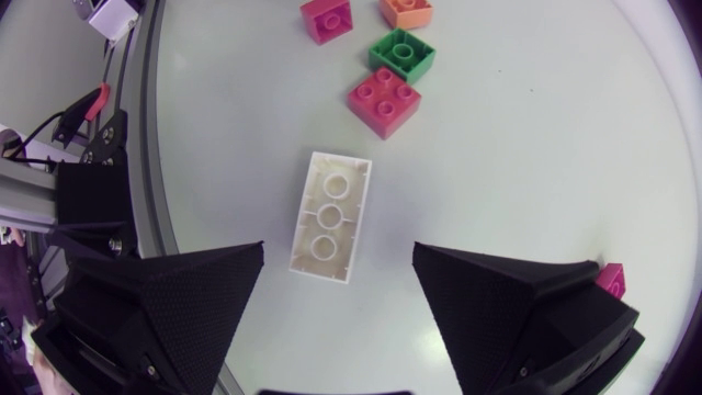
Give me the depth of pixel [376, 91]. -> The camera is 136 millimeters from pixel [376, 91].
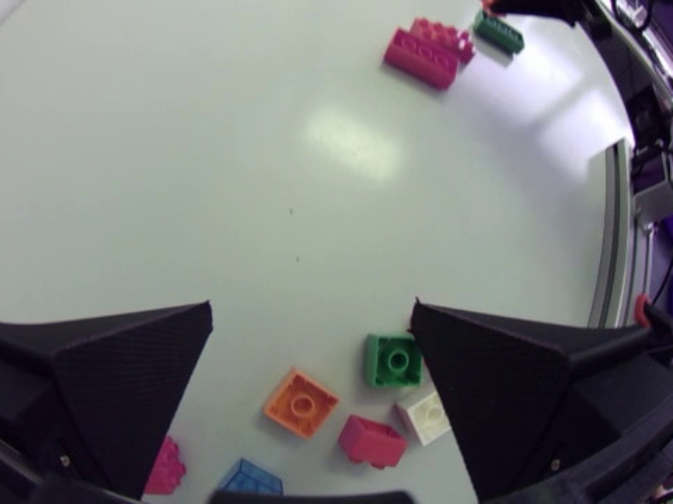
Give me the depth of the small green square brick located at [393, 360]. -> The camera is 186 millimeters from the small green square brick located at [393, 360].
